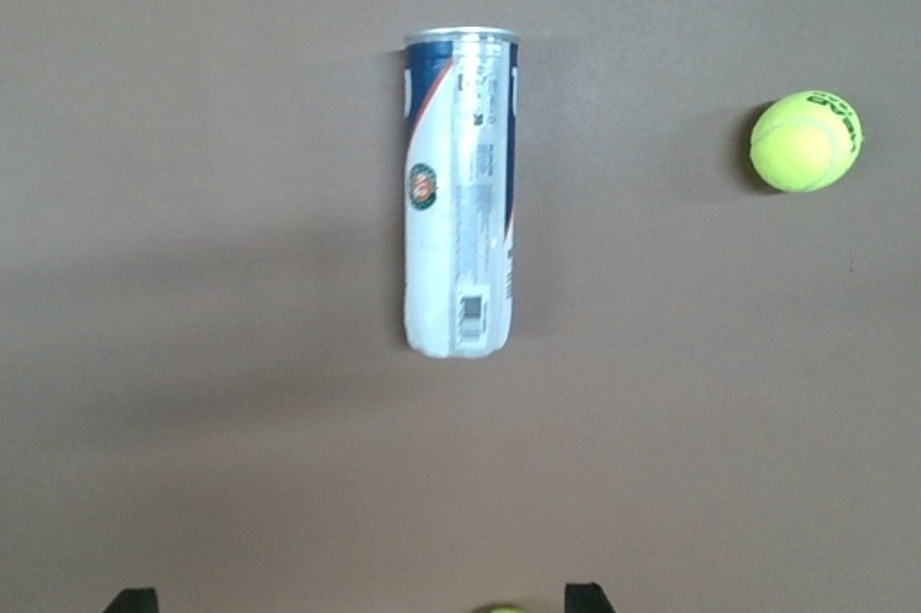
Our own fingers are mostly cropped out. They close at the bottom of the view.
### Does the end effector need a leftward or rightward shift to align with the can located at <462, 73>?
right

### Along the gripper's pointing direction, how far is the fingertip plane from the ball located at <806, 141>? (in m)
0.297 m

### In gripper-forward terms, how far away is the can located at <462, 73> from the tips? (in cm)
28.0 cm

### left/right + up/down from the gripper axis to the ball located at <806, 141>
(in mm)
right 271 mm, up 158 mm

